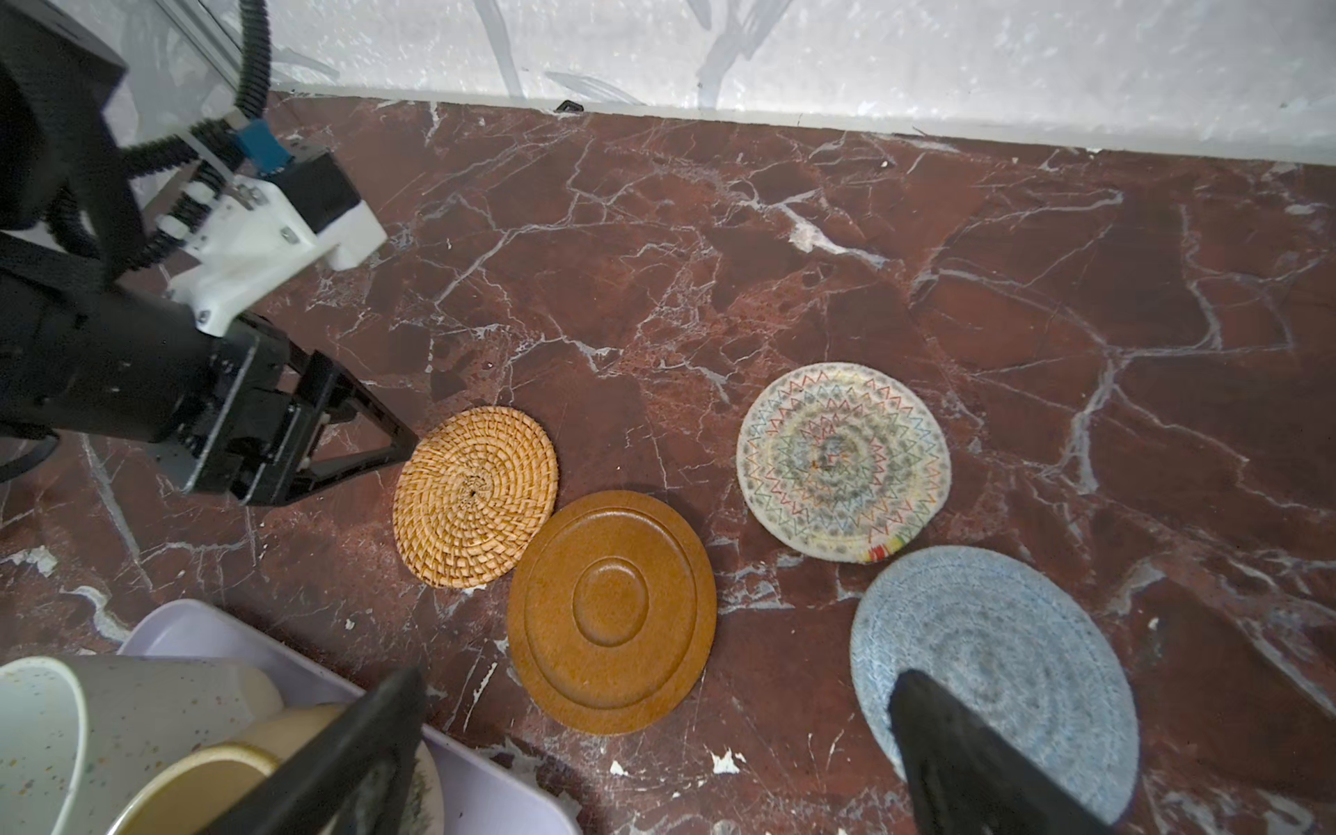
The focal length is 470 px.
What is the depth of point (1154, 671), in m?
0.198
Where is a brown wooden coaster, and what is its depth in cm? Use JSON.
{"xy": [609, 618], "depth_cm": 24.1}
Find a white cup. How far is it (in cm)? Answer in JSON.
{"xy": [99, 717], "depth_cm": 17.7}
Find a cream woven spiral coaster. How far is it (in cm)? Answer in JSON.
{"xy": [475, 494], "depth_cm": 28.6}
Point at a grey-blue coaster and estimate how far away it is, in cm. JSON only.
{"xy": [962, 616], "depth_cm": 21.3}
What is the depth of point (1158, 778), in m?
0.184
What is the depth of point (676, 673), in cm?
22.1
